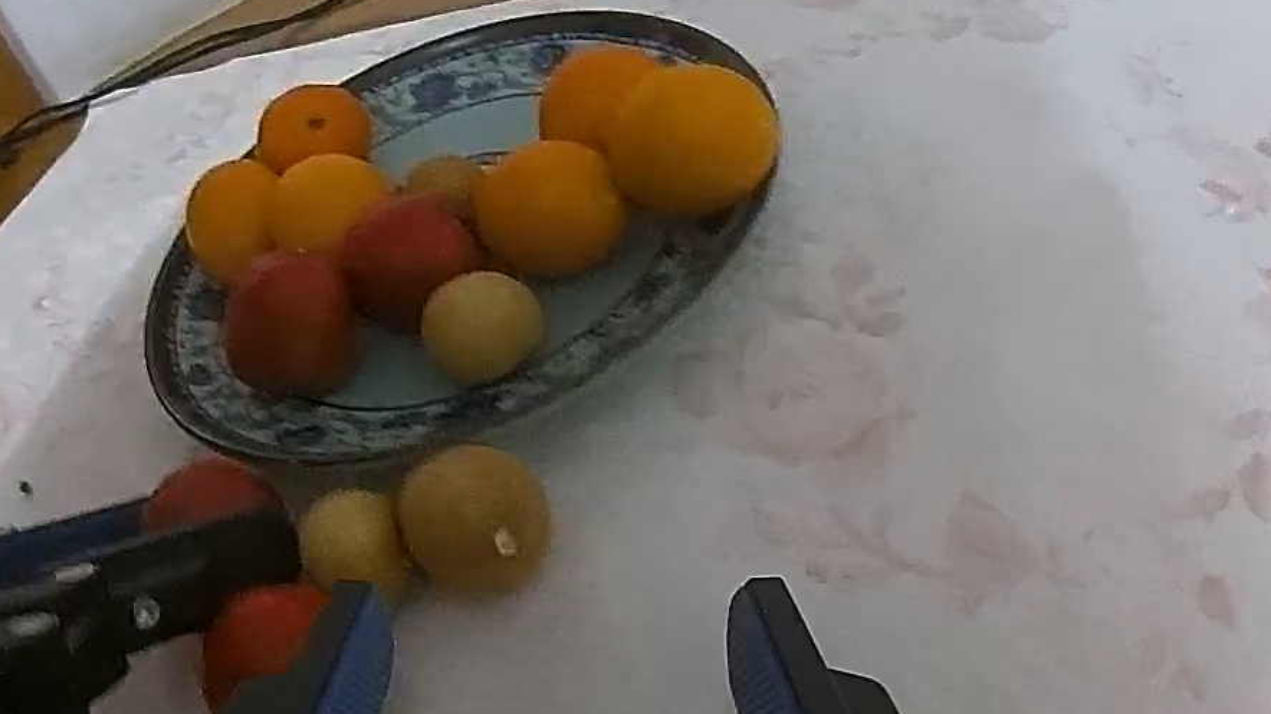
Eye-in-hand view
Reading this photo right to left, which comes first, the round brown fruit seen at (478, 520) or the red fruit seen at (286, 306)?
The round brown fruit
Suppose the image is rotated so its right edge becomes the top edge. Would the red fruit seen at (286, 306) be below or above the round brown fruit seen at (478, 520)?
Below
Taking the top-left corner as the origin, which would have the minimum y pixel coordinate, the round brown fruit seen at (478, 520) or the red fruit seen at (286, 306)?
The red fruit
